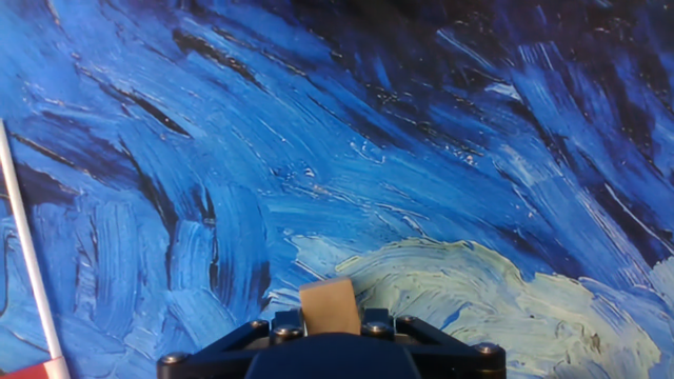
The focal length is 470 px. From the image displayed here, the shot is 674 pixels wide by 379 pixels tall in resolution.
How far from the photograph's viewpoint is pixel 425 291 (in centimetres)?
28.2

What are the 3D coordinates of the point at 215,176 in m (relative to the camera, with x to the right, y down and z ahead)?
(-0.075, -0.005, 0.287)

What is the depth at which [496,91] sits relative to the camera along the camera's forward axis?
28.6cm

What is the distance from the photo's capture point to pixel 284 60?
28.9cm

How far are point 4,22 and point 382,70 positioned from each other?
0.234 meters

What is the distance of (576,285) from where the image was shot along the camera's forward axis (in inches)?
11.01

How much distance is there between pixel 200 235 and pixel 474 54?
7.76 inches

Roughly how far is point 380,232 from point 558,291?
10.9 centimetres

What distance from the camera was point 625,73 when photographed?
0.285 m

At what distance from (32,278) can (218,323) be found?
115 millimetres

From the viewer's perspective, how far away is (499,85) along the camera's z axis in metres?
0.286

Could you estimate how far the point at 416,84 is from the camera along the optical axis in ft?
0.941

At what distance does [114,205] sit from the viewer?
0.288 m

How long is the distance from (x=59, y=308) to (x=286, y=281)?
0.137 metres

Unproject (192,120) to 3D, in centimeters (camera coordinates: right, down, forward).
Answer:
(-9.0, -3.9, 28.9)

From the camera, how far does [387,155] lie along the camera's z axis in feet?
0.936

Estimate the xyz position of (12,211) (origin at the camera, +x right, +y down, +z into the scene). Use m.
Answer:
(-0.198, 0.016, 0.288)

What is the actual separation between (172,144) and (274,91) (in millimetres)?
70
